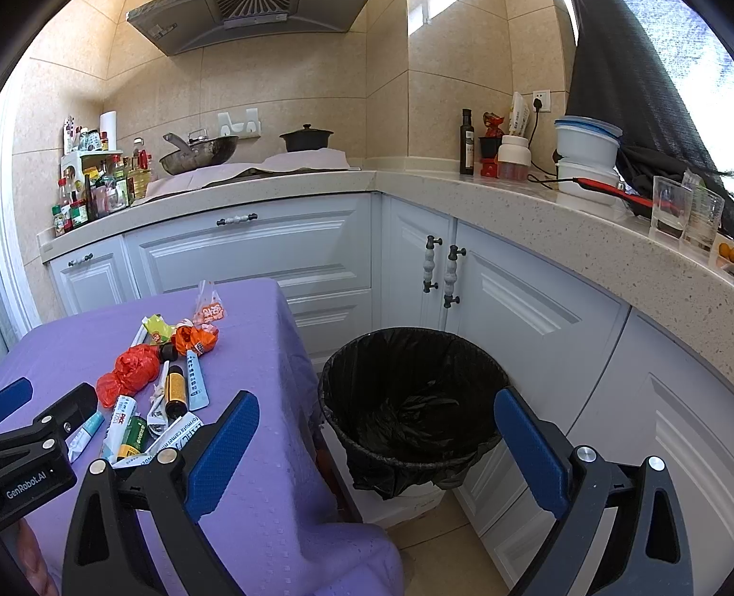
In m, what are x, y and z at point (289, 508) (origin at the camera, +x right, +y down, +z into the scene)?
(-0.055, 0.144, 0.158)

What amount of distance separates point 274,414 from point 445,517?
2.324 ft

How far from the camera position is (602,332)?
22.7 centimetres

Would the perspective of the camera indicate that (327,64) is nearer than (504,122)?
No

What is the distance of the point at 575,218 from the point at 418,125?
762mm

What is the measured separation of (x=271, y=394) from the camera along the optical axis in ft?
0.855

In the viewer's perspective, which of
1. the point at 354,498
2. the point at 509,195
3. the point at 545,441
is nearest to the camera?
the point at 545,441

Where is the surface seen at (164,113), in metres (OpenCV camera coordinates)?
(-0.933, -0.861, 0.899)

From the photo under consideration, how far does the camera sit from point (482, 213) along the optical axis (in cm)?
36.6

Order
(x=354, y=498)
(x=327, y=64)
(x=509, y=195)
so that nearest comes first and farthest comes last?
(x=509, y=195)
(x=354, y=498)
(x=327, y=64)

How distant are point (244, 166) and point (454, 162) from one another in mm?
669

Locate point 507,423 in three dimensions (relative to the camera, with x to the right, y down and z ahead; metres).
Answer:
(0.053, 0.047, 0.093)

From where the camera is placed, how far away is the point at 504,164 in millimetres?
765

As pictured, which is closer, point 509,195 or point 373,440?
point 509,195

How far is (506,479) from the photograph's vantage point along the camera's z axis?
40.7 centimetres

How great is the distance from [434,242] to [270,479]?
0.473m

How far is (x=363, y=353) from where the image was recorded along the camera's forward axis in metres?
0.467

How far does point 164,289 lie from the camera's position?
75.0cm

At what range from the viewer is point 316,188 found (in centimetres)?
75.0

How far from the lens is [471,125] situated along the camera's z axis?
79.3cm

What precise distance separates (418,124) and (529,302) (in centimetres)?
73.3

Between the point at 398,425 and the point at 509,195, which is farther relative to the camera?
the point at 398,425

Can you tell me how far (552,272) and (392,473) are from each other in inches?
11.65
